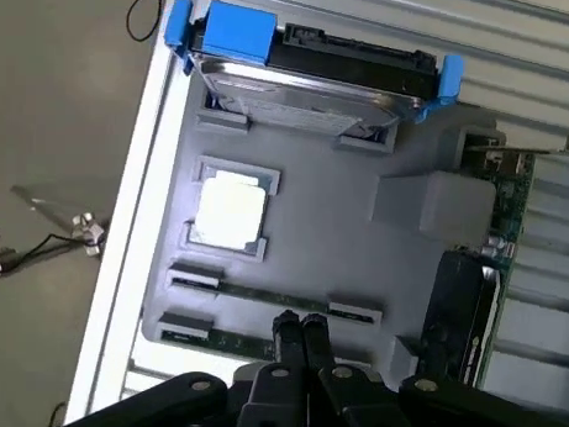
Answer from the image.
farther of the square silver processor seen at x=230, y=209 and the wider green card seen at x=479, y=293:
The square silver processor.
distant one of the grey parts holder seen at x=362, y=256, point x=64, y=163:
Point x=64, y=163.
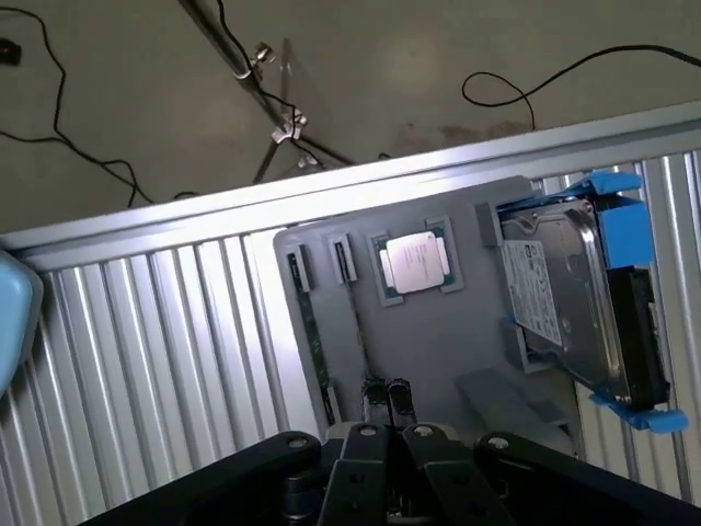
farther of the blue caddy seen at x=625, y=235 and the tray seen at x=329, y=247:
The tray.
distant one of point x=556, y=30, the square silver processor seen at x=413, y=263:
Point x=556, y=30.
